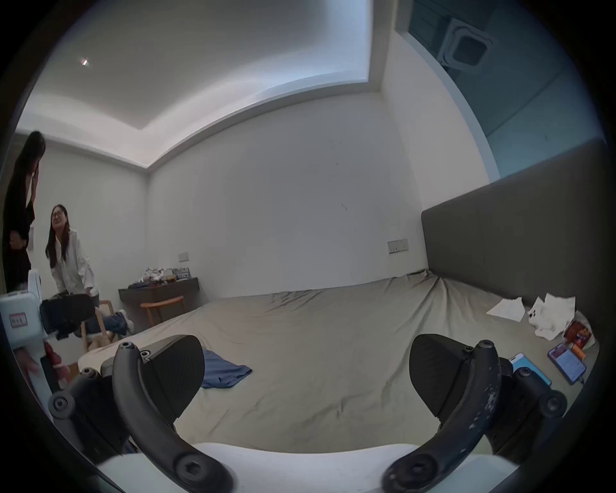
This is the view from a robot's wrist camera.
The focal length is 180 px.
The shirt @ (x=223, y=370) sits 0.48 metres from the camera.
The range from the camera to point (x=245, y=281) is 1.64 metres.
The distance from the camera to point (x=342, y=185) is 1.48 metres.
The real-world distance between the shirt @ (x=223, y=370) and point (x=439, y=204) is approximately 1.48 metres.
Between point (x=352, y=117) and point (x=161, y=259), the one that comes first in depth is point (x=352, y=117).
